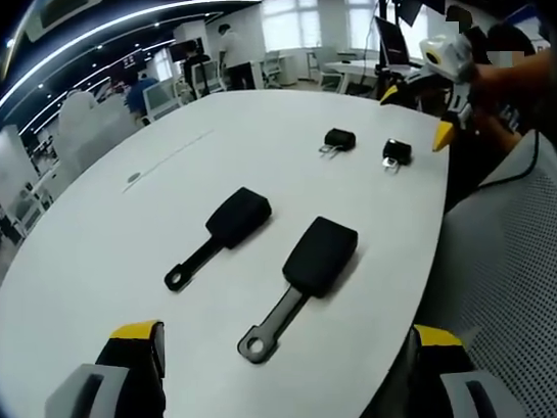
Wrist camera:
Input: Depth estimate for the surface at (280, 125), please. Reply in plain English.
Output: Approximately 18.2 inches.
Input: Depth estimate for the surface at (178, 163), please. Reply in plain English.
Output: Approximately 16.0 inches.
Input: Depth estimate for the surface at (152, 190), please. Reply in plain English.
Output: Approximately 13.8 inches.
